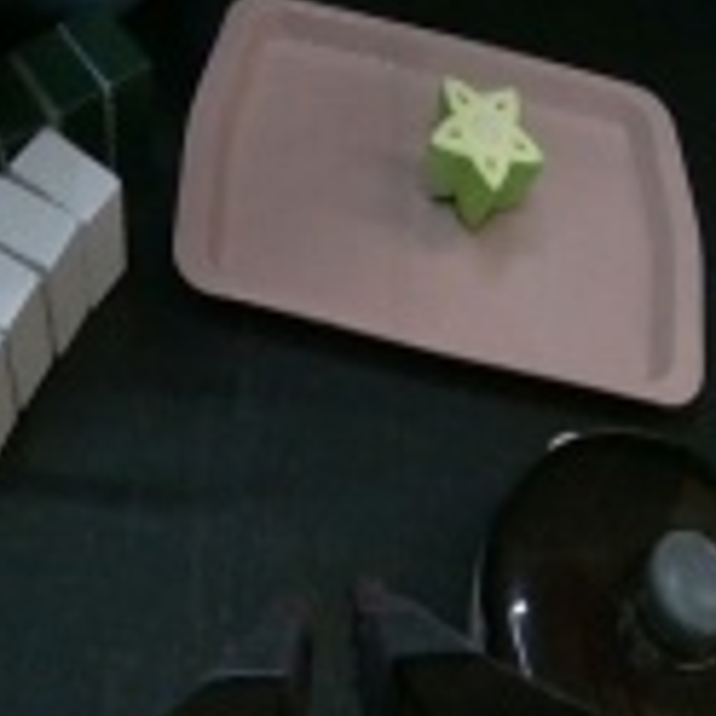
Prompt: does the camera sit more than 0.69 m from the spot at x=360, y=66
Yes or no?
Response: no

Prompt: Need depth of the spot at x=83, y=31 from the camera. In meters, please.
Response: 0.389 m

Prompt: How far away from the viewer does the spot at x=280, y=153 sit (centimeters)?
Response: 42.9 cm

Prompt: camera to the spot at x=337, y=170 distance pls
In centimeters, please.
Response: 43.0 cm

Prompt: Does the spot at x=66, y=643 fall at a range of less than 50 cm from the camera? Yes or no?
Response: yes

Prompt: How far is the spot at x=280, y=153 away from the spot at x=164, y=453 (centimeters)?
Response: 13.5 cm

